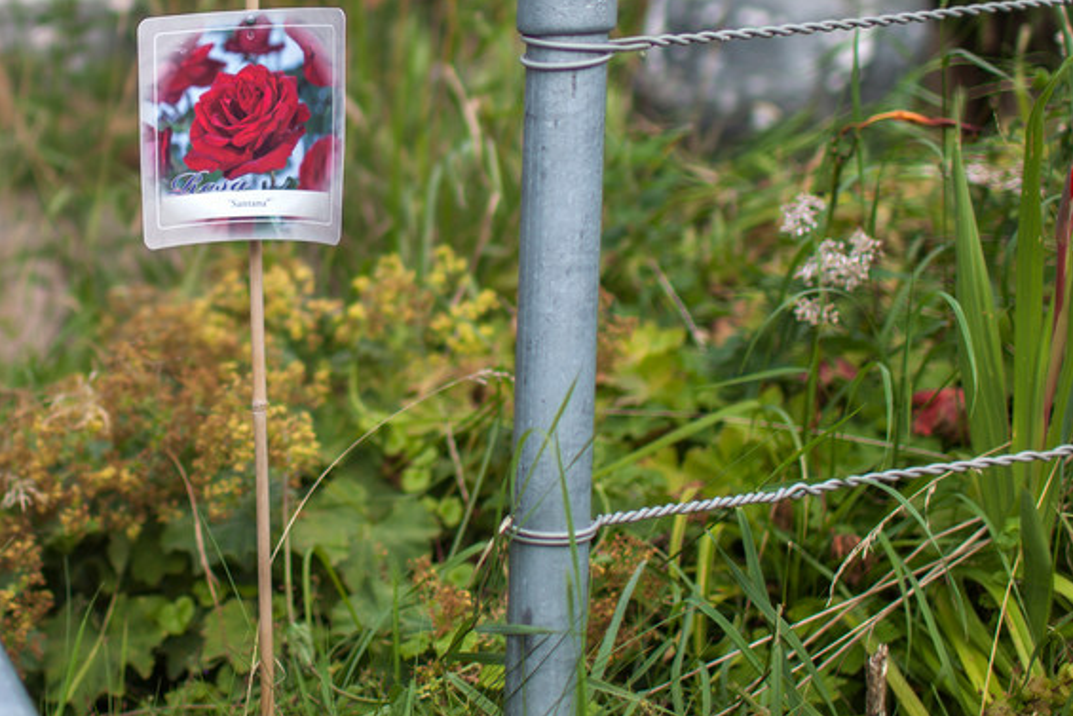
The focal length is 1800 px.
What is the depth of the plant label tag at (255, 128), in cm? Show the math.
Opposite edges: (241, 11), (241, 241)
Real size ≈ 20.9 cm
Size in the image = 241 − 11 = 230 px
Distance from the camera = focal length × real size / size in the image = 1800 × 20.9 / 230 = 163.6 cm
